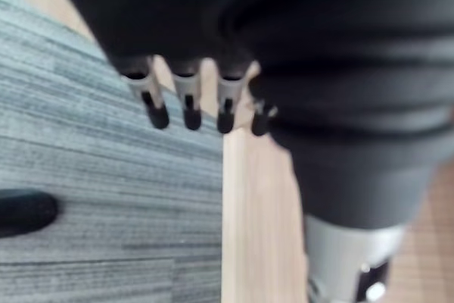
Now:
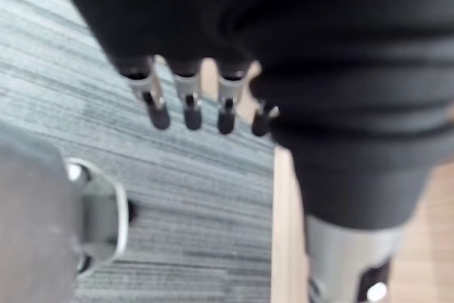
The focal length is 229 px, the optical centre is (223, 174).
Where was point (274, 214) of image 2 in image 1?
[223, 198]
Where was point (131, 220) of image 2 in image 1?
[55, 217]
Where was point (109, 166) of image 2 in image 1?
[23, 157]
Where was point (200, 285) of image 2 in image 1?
[145, 278]
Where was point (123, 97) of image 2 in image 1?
[37, 76]
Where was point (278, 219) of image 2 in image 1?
[228, 203]
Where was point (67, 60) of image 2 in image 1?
out of view
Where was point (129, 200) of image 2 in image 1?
[51, 195]
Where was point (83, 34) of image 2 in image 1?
out of view
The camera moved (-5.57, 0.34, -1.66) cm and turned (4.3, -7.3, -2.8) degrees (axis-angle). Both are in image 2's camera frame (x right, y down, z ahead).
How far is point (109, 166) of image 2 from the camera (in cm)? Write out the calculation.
In image 1: (23, 157)
Lens distortion: small
With the camera's turn undone = (23, 157) rotated by (-4.3, 7.3, 2.8) degrees = (71, 167)
Shift in x = 71 - 109 = -38 px
Pixels from centre = 71 - 223 = -152 px
Depth = (focal length * move right - pixels from centre * move ahead) / shift = (229 * (-5.57) - (-152) * (-1.66)) / (-38) = (-1275.53 - 252.32) / (-38) = -1527.85 / (-38) = 40.2 cm
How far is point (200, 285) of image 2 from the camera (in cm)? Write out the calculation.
In image 1: (145, 278)
Lens distortion: small
With the camera's turn undone = (145, 278) rotated by (-4.3, 7.3, 2.8) degrees = (169, 292)
Shift in x = 169 - 200 = -31 px
Pixels from centre = 169 - 223 = -54 px
Depth = (focal length * move right - pixels from centre * move ahead) / shift = (229 * (-5.57) - (-54) * (-1.66)) / (-31) = (-1275.53 - 89.64) / (-31) = -1365.17 / (-31) = 44.0 cm
